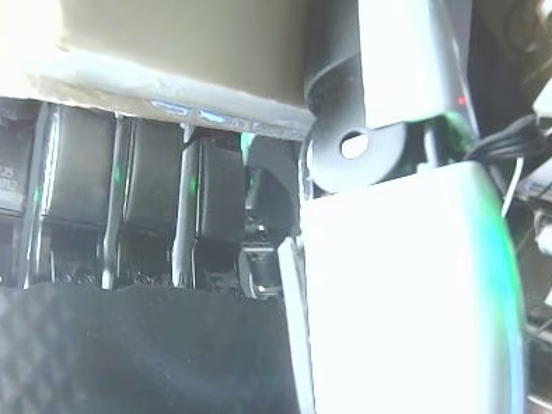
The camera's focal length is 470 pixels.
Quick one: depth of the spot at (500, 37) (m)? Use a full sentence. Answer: In camera coordinates, the spot at (500, 37) has a depth of 0.962 m.
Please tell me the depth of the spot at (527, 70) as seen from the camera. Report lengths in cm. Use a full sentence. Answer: The spot at (527, 70) has a depth from the camera of 92.2 cm.
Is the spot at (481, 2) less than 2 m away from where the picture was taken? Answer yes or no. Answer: yes
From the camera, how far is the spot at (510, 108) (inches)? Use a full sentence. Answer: The spot at (510, 108) is at a depth of 38.5 in.
